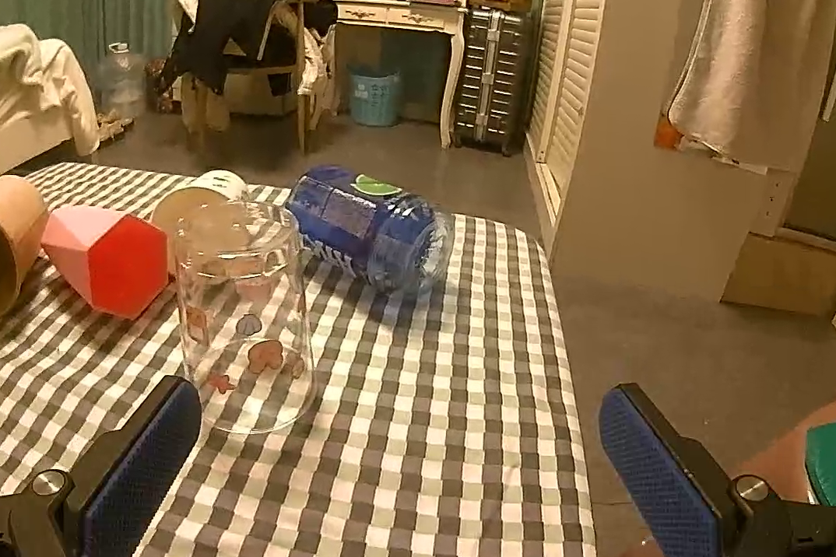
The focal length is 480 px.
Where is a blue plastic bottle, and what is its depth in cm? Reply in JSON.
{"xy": [356, 222], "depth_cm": 30.8}
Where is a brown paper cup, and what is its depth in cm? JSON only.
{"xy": [2, 229], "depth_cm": 22.5}
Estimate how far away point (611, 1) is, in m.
0.981
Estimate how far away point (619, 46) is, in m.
1.031
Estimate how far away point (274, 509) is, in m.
0.176
